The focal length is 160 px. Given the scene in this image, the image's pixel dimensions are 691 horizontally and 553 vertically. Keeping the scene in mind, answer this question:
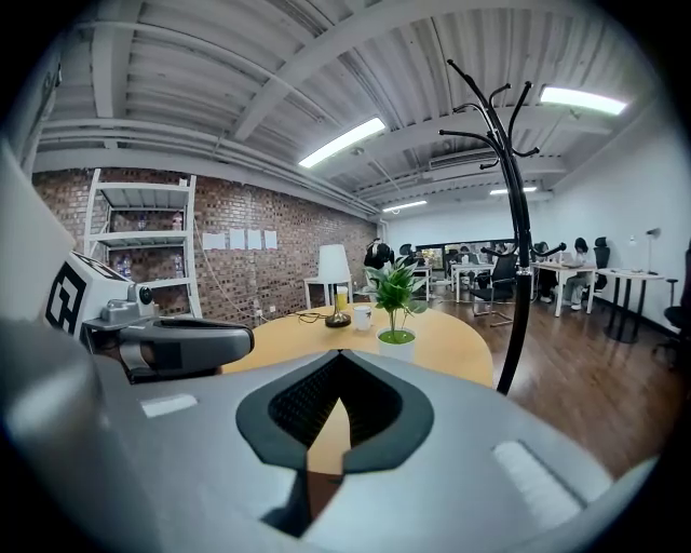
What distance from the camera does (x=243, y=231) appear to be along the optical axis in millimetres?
2203

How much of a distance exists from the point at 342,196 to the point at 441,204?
10.004 ft

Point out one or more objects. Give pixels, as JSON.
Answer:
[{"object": "potted plant", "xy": [395, 300]}]

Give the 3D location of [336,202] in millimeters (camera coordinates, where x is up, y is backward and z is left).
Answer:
(1764, -4003, 139)

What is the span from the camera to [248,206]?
2.255 metres

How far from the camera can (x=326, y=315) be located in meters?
0.924

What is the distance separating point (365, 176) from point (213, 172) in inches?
121.74

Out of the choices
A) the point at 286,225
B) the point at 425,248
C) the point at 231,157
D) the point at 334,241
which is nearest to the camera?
the point at 231,157

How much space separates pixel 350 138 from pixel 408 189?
259.2cm

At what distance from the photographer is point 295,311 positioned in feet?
9.612

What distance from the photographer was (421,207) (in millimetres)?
4704

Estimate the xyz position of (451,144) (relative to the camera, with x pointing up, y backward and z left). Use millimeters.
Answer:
(2305, -2193, -1984)

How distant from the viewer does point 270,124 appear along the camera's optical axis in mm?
1694

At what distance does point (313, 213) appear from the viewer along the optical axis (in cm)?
342.5

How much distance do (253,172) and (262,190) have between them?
349 mm

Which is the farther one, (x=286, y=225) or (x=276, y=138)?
(x=286, y=225)

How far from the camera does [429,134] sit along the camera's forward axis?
1794mm
